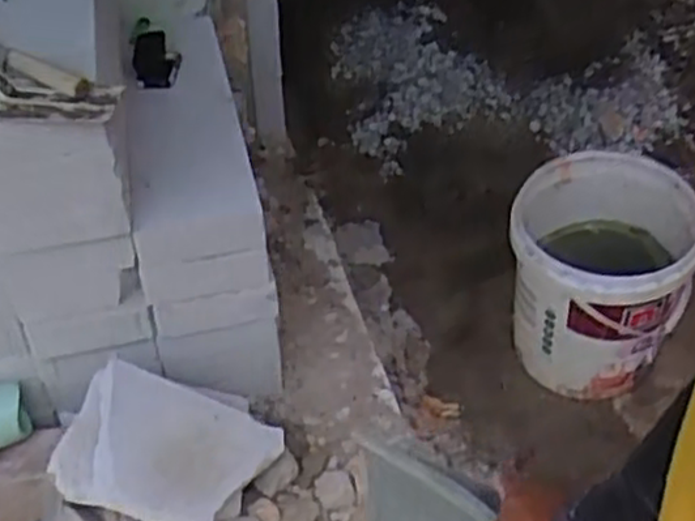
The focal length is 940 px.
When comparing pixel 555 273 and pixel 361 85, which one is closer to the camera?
pixel 555 273

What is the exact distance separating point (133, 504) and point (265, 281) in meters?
0.409

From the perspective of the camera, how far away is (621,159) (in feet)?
5.958

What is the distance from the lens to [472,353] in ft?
6.280

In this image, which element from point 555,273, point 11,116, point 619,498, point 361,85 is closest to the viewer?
point 619,498

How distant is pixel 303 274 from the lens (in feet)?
6.655

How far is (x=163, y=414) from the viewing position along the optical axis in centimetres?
142.5

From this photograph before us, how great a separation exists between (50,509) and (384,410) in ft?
2.054

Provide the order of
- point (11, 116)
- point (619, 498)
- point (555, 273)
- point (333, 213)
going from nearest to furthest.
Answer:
point (619, 498)
point (11, 116)
point (555, 273)
point (333, 213)

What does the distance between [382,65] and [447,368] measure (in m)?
1.080

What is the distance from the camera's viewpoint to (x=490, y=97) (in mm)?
2531

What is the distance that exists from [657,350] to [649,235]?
21.5 cm

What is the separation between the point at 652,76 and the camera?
2.629 m

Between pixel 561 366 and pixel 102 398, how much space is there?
0.868m

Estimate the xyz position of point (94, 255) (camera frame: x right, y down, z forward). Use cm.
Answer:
(-38.4, -0.8, 141.2)

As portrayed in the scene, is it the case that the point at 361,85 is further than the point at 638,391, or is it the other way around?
the point at 361,85

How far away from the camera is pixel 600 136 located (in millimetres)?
2454

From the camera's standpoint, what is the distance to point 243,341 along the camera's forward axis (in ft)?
5.303

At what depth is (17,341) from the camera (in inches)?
58.82

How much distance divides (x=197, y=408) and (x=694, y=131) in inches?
64.40

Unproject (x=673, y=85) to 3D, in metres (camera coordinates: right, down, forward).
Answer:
(0.888, -0.477, 2.601)

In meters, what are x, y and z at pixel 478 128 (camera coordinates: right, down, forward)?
(0.336, -0.338, 2.428)

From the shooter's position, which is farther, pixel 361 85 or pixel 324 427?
pixel 361 85
